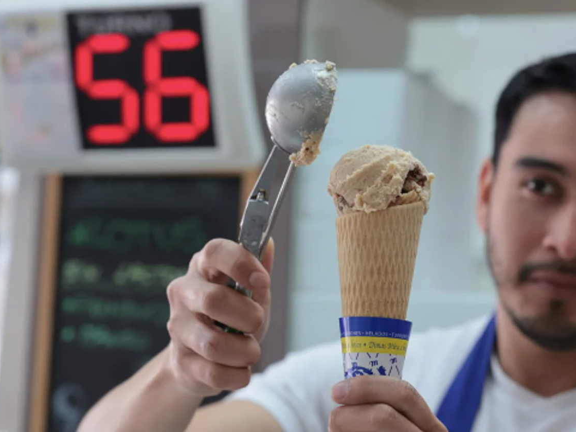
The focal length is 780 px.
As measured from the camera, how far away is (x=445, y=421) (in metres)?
1.38

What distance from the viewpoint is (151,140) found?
2183mm

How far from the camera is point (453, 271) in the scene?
86.8 inches

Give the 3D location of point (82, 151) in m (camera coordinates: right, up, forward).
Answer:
(-0.59, 0.19, 2.25)

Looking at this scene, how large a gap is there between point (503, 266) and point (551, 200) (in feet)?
0.46

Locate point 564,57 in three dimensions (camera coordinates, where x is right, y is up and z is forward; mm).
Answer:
(489, 280, 1379)

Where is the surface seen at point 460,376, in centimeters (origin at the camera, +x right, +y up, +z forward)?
(32, -30, 145)

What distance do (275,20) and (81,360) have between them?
115cm

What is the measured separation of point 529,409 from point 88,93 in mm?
1465

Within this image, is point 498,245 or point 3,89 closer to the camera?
point 498,245

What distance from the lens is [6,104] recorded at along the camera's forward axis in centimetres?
226

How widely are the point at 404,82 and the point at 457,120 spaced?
20 centimetres

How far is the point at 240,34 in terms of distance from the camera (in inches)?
80.9

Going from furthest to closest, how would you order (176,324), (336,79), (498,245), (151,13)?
(151,13) → (498,245) → (176,324) → (336,79)

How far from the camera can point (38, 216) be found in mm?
2390

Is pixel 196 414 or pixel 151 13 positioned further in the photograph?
pixel 151 13

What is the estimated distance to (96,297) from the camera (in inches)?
92.3

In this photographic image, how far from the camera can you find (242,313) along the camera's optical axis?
892 millimetres

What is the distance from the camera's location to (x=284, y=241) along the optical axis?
7.13 ft

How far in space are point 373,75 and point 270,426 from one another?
1.12 meters

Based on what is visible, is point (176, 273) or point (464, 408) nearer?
point (464, 408)

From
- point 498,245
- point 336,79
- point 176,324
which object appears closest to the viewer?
point 336,79

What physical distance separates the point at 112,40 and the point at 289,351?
3.24ft
